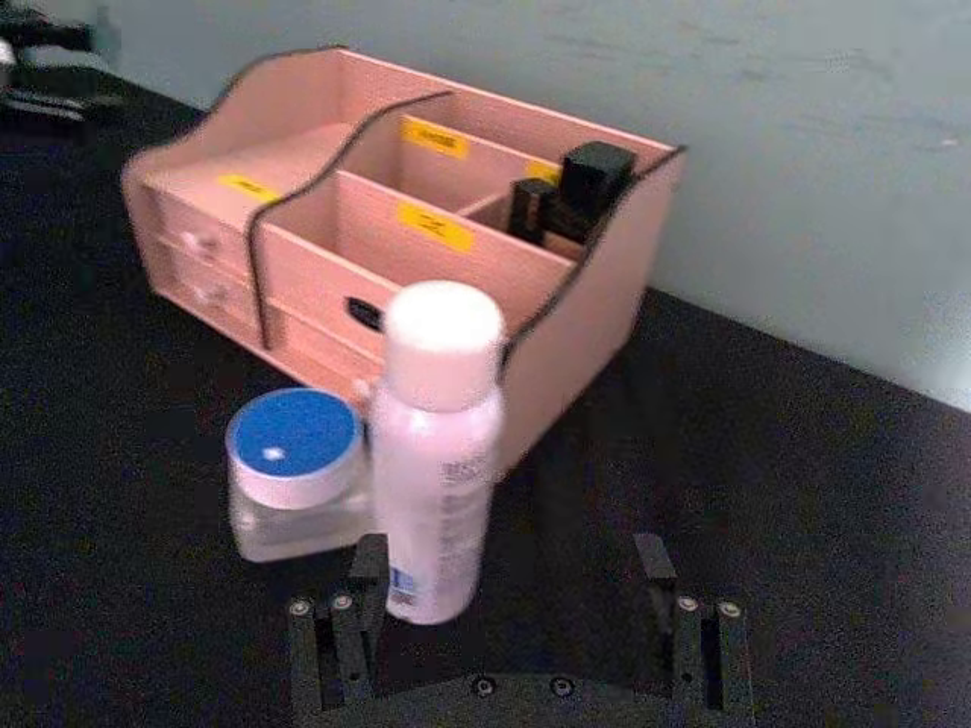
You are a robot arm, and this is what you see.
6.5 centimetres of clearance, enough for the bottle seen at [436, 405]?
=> Yes
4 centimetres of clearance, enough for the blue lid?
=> No
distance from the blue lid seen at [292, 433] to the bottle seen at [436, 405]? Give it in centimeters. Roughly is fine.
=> 10 centimetres
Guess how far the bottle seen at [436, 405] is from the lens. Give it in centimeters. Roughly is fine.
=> 18 centimetres
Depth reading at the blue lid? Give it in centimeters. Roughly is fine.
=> 25 centimetres
